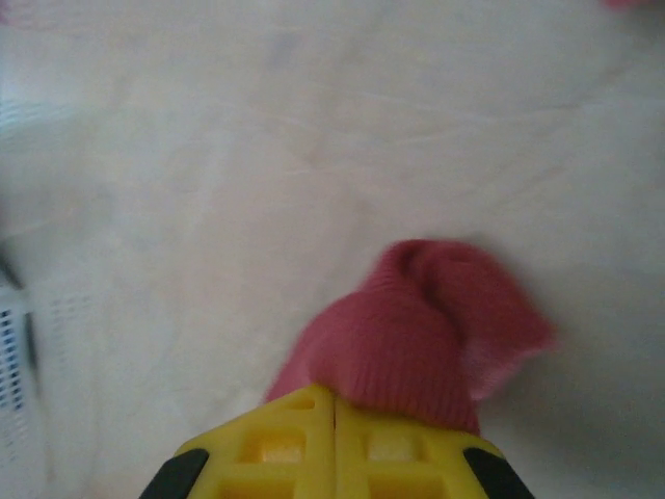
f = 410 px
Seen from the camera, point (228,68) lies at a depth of 13.8 centimetres.
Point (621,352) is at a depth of 7.3 centimetres.
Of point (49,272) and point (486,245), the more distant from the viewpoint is point (49,272).
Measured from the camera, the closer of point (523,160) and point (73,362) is point (523,160).
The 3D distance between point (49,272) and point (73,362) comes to 8.0 centimetres.
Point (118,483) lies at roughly 30.5 centimetres from the camera.
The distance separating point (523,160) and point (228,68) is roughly 10.3 centimetres.
